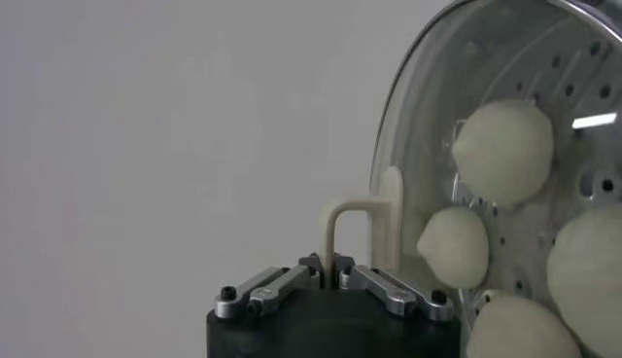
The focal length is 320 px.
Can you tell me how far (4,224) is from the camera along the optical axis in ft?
1.650

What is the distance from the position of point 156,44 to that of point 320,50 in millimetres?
252

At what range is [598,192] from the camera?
0.182m

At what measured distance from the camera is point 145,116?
0.494 meters

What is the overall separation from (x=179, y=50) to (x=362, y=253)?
16.96 inches

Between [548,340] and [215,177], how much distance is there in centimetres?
44.8

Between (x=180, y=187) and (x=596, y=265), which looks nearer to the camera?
(x=596, y=265)

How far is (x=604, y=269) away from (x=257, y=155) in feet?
1.435

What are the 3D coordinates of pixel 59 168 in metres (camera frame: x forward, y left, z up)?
(0.499, 0.399, 0.019)

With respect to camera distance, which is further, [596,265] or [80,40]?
[80,40]

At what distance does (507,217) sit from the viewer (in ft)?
0.831

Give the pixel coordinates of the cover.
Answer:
(418, 147)

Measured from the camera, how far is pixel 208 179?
0.508 metres

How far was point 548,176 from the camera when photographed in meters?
0.216

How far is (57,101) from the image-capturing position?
0.492 m

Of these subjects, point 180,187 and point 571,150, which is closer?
point 571,150

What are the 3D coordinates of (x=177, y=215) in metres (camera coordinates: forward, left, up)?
(0.508, 0.216, -0.056)

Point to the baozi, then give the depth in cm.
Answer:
[504,151], 21.6 cm

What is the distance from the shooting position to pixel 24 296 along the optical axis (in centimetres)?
51.0
